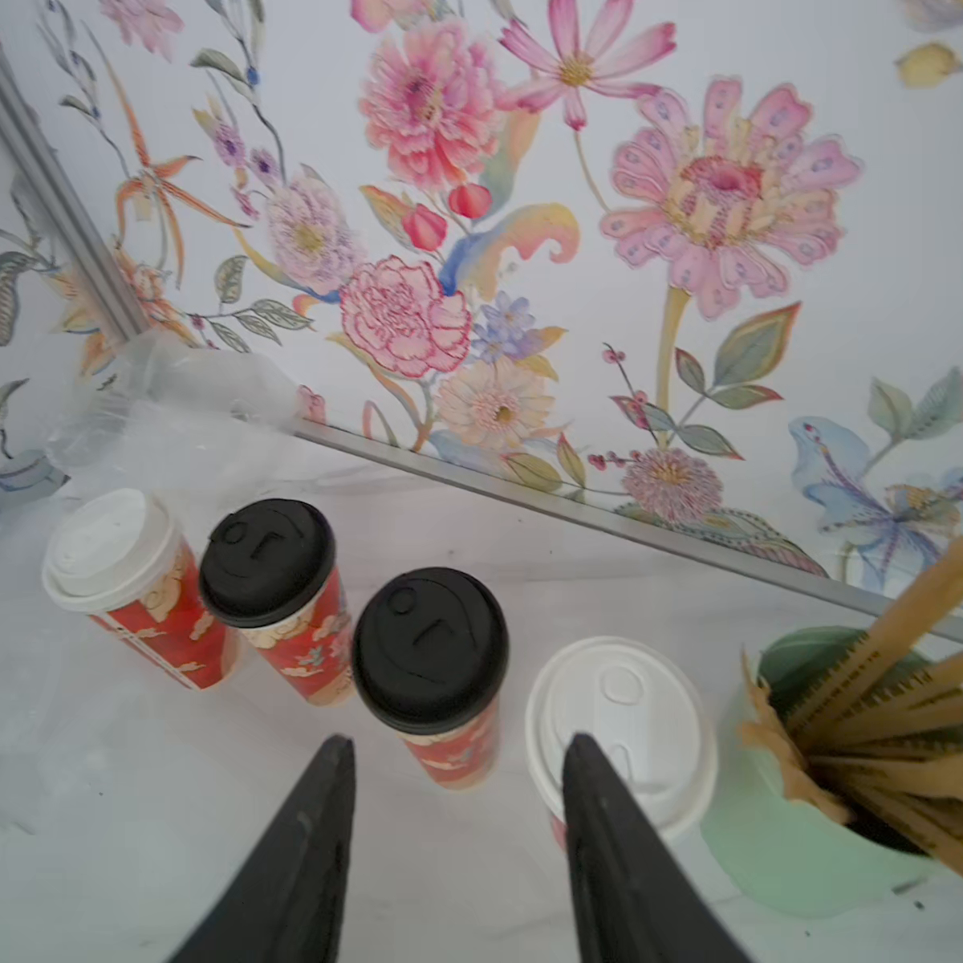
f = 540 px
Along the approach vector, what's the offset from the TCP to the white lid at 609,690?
12.4 cm.

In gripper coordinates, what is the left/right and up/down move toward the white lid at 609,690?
Right by 7.3 cm, down by 11.9 cm.

